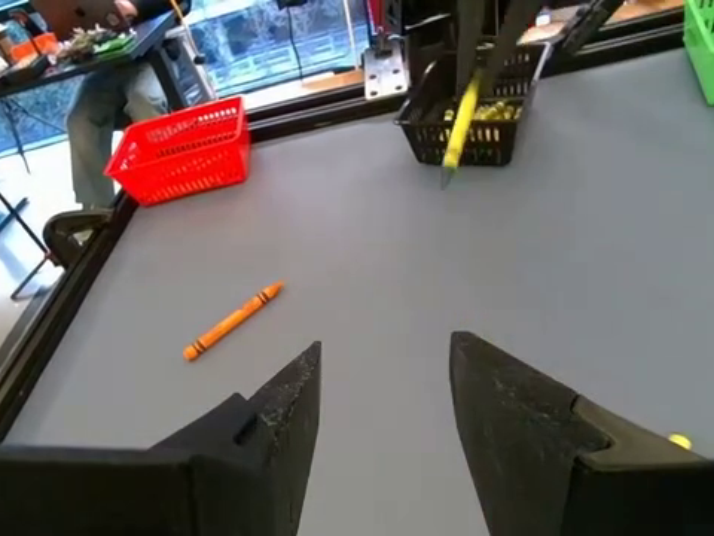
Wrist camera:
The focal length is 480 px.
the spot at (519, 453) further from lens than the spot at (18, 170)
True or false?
false
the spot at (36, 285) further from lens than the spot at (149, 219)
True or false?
true
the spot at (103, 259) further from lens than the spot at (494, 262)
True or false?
true
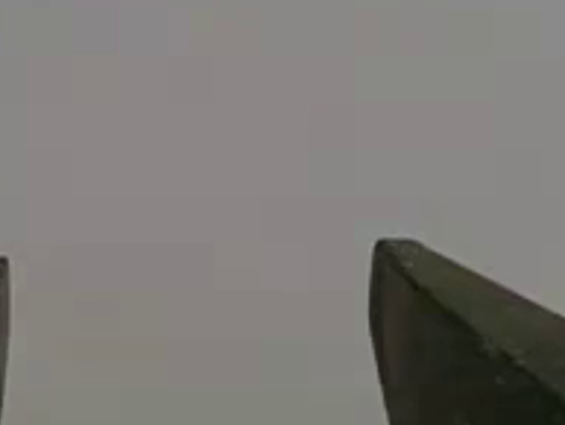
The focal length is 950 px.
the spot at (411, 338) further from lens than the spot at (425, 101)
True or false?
false
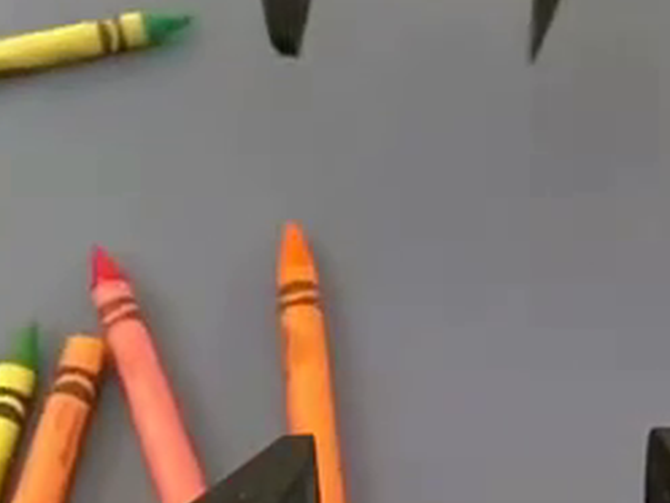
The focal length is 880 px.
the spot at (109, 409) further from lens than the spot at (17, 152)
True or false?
false
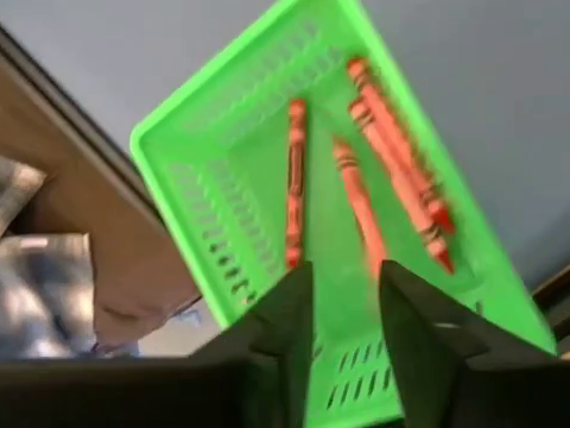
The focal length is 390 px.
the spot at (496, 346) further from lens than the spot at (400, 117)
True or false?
false
